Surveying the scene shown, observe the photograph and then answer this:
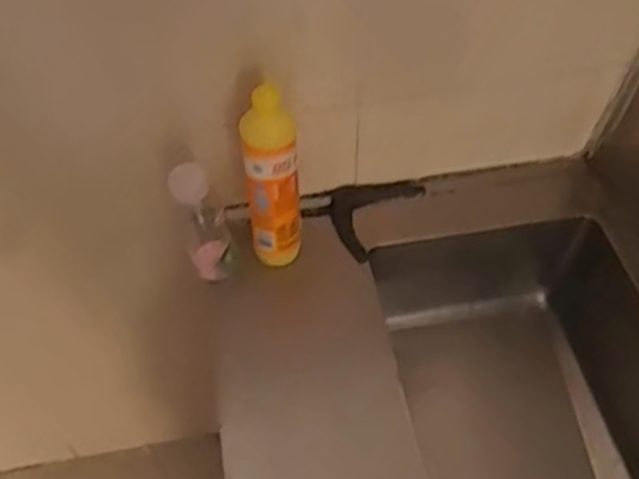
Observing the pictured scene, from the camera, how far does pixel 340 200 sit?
0.836 metres

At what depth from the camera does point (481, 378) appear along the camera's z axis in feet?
3.215

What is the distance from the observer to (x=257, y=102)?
24.16 inches

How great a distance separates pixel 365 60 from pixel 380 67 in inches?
0.79

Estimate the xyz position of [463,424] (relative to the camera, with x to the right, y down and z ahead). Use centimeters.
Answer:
(21.3, 27.5, 98.3)

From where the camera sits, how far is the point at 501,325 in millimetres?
970

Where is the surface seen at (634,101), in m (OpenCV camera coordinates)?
(0.361, -0.158, 0.768)

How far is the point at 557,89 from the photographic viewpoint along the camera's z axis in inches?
29.74

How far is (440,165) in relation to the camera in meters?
0.834

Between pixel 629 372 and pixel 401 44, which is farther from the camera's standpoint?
pixel 629 372

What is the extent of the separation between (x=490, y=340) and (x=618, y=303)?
0.179m

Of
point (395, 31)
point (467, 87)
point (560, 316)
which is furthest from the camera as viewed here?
point (560, 316)

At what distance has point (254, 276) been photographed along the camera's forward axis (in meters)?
0.778

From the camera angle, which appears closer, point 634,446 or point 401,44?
point 401,44

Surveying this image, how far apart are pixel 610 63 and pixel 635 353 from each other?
39.7 cm

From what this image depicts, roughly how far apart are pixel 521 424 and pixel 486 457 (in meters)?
0.072

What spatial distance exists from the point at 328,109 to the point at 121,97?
231 mm

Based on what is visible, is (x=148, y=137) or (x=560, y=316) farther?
(x=560, y=316)

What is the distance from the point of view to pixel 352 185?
837 mm

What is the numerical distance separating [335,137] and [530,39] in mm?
230

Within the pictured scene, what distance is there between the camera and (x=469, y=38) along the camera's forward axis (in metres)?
0.669

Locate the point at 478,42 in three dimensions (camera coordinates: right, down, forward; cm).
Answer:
(16.2, -20.1, 67.6)

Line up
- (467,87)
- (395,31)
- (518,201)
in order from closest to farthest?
1. (395,31)
2. (467,87)
3. (518,201)
